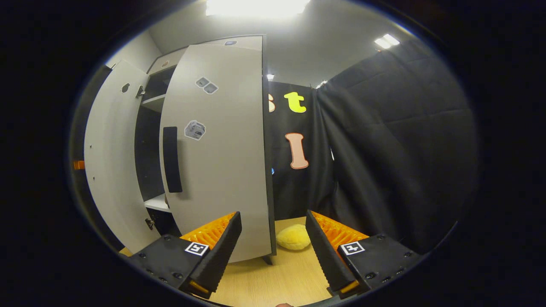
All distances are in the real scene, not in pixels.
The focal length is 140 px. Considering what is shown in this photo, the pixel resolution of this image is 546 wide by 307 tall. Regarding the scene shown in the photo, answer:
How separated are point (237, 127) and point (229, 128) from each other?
22 millimetres

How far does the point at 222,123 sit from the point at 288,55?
56.05 inches

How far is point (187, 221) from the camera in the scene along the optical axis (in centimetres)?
25.3

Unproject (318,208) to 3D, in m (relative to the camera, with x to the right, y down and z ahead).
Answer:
(0.415, 0.541, 1.135)

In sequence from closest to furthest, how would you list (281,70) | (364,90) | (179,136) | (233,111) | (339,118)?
1. (179,136)
2. (233,111)
3. (364,90)
4. (339,118)
5. (281,70)

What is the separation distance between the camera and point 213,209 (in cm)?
28.5

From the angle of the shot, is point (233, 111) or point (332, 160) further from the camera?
point (332, 160)

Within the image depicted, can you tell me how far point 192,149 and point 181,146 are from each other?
2.6 cm

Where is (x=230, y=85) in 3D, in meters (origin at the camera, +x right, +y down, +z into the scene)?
(-0.111, -0.211, 0.297)

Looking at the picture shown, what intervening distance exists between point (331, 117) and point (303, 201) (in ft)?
2.866

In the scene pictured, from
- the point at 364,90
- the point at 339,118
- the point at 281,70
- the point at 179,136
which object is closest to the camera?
the point at 179,136

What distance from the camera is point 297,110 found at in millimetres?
1174

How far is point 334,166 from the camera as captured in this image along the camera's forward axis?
1106 mm

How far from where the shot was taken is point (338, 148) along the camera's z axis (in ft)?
3.369

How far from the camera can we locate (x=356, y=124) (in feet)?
2.715

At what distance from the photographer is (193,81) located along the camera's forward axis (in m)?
0.250

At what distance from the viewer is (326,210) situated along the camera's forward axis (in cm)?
114.2

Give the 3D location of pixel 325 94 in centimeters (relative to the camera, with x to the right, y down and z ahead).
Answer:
(50.5, -68.7, 114.2)

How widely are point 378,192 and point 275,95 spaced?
3.977 ft

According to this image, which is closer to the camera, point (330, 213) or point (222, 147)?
point (222, 147)

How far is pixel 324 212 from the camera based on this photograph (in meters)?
1.142

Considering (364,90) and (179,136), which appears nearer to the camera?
(179,136)

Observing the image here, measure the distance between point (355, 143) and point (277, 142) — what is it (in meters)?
0.593
